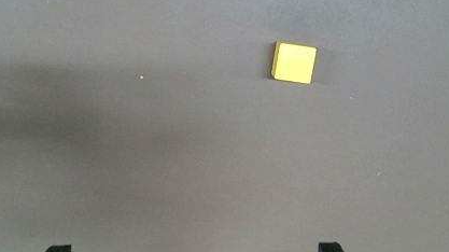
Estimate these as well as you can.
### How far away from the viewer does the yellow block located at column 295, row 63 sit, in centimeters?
56.7

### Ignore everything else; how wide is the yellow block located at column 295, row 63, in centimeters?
5.5

